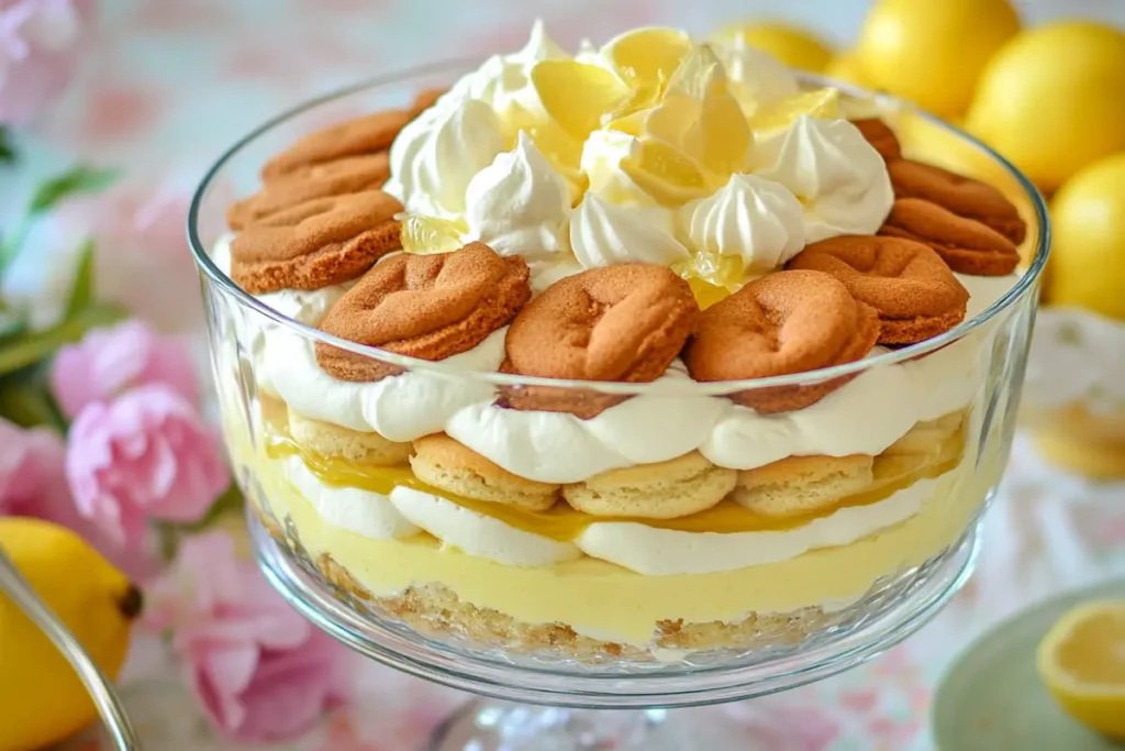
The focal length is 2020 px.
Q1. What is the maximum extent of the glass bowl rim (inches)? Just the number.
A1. 7.7

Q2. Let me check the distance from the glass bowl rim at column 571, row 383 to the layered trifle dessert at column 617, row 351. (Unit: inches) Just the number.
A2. 0.7

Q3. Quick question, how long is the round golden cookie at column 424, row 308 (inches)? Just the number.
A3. 2.1

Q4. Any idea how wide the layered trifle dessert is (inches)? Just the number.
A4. 7.3

